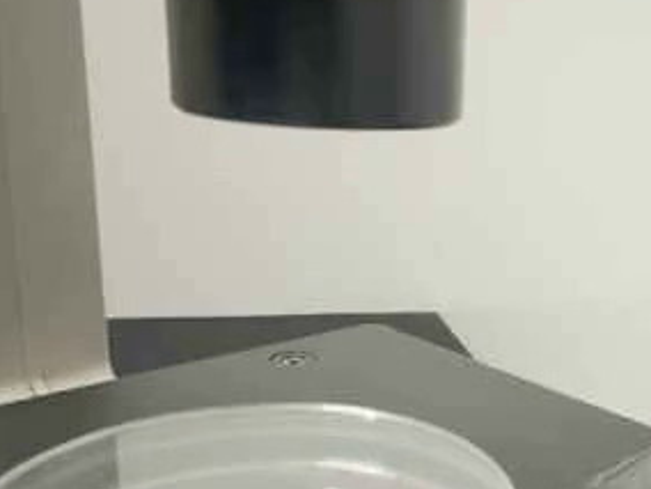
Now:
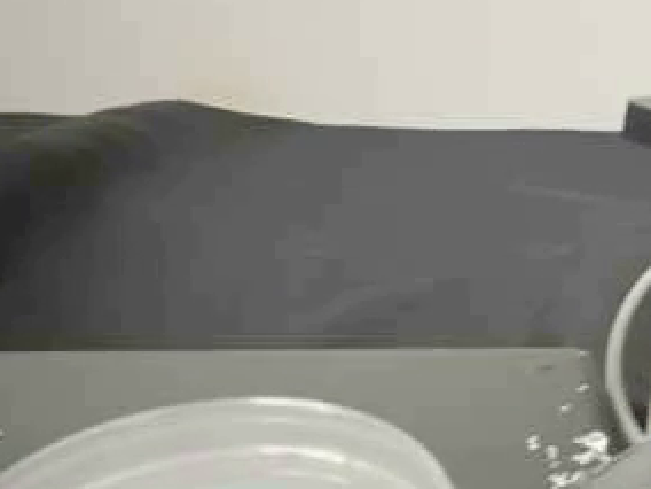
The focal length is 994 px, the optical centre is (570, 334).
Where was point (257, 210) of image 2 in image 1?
out of view
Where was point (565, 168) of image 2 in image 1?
hidden
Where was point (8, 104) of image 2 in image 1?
out of view
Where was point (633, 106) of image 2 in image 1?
out of view
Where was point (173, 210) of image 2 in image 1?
out of view
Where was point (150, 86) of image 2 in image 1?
out of view
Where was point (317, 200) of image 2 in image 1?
out of view
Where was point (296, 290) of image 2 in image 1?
out of view
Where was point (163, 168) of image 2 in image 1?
out of view
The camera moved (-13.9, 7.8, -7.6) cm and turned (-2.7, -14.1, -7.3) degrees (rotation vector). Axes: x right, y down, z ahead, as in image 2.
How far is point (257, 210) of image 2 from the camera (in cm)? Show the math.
Same point in image 1: out of view, so can't triangulate
Estimated depth ≈ 70.9 cm
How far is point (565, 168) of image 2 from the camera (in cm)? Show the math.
Same point in image 1: hidden, so can't triangulate
Estimated depth ≈ 80.9 cm
